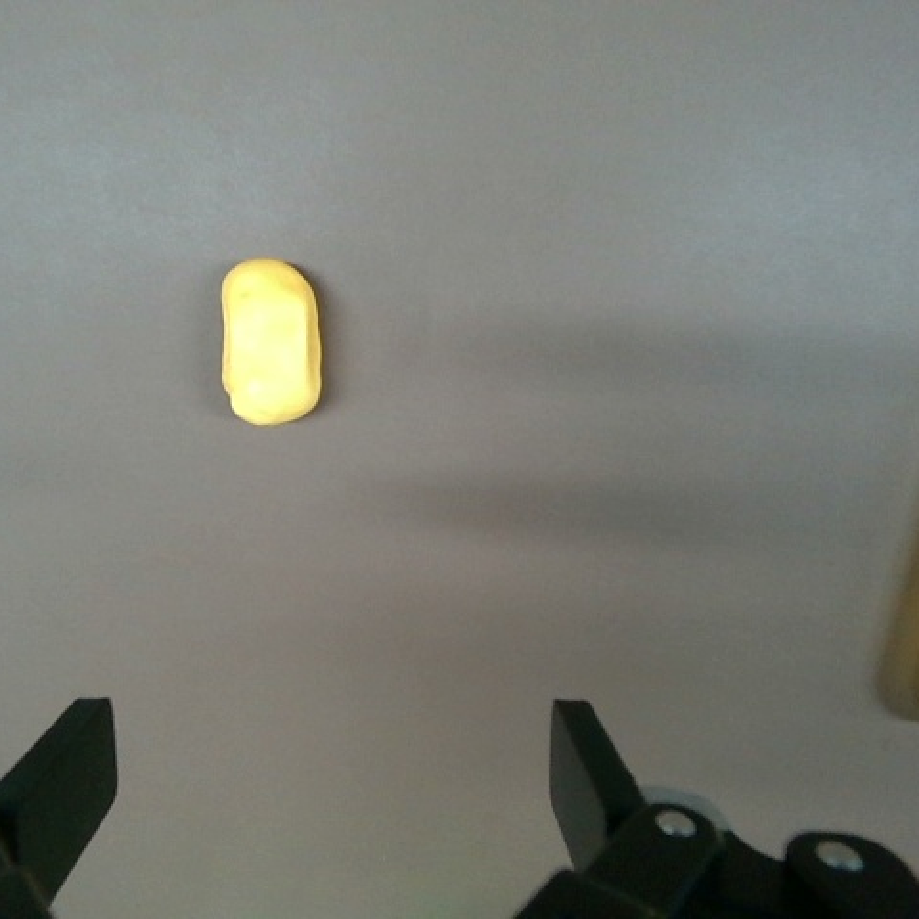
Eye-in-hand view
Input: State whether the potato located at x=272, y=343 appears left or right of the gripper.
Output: left
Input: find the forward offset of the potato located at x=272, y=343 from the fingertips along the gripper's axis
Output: approx. 24.0cm
